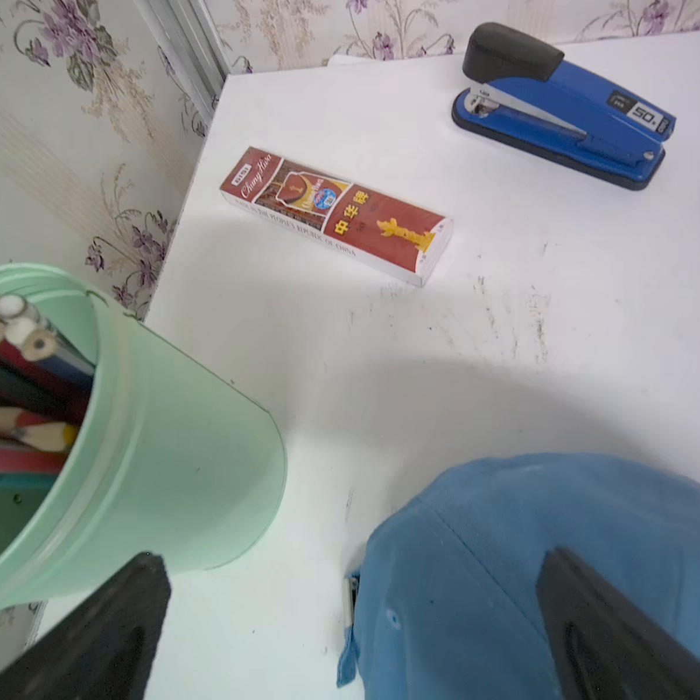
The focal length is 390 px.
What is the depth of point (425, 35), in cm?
38.2
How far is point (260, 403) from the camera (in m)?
0.272
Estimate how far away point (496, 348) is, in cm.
25.4
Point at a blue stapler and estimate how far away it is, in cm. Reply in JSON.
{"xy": [542, 105], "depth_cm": 27.3}
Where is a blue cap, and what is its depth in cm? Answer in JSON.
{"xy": [448, 635], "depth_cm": 12.1}
